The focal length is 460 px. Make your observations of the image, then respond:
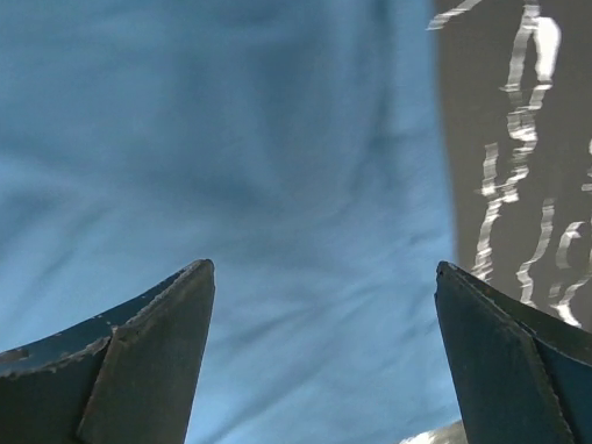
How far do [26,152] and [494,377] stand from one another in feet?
0.560

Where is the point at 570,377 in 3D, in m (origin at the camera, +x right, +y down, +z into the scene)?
(0.041, 0.023, 0.066)

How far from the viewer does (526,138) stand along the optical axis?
20.7 centimetres

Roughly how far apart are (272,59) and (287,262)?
0.087 m

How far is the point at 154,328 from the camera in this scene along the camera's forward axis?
0.102 meters

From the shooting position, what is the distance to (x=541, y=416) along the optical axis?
0.075 metres

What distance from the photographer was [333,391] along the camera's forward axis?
0.243 metres

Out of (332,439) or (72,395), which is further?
(332,439)

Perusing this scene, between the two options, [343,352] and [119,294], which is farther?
[343,352]

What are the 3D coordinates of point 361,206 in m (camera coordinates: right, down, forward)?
(0.029, -0.007, 0.204)

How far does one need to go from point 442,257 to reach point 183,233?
124mm

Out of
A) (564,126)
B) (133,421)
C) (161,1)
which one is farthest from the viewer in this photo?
(564,126)

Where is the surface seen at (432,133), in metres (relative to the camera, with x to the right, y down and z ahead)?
(0.060, -0.039, 0.197)

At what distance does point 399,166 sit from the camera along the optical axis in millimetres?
200

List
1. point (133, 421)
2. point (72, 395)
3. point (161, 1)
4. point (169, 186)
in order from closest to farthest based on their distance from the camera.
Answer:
1. point (72, 395)
2. point (133, 421)
3. point (161, 1)
4. point (169, 186)

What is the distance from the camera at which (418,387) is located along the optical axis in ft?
0.834

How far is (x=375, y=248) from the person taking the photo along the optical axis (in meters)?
0.213

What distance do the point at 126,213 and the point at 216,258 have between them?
0.136 feet

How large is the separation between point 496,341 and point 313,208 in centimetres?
11.5

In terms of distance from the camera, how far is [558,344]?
0.079 metres

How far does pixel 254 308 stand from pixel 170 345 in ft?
0.338

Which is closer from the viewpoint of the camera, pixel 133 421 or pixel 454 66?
pixel 133 421

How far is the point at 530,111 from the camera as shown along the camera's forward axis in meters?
0.202
